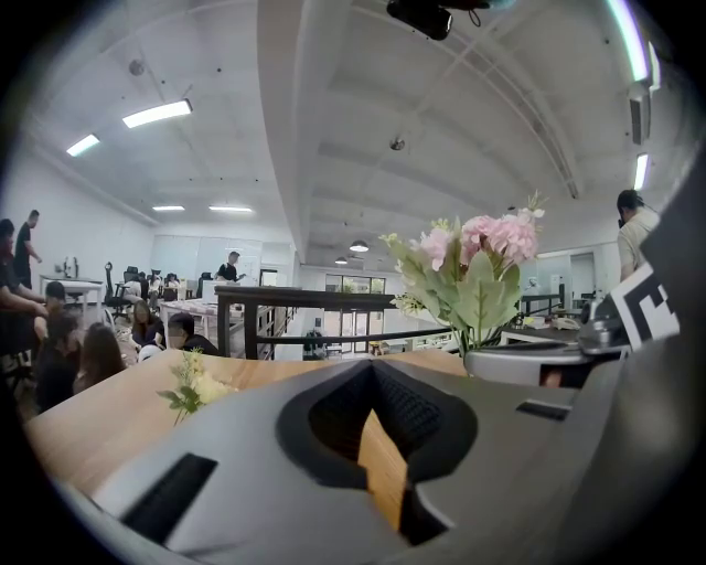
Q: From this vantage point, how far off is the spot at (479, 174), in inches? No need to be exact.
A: approximately 113 in
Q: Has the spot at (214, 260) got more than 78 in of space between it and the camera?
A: yes
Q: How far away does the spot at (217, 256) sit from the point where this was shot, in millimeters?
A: approximately 4067 mm
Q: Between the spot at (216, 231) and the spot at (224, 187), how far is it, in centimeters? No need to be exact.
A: approximately 140 cm
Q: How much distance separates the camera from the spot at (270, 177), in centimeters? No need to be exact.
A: approximately 347 cm
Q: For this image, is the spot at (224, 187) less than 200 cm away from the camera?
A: no
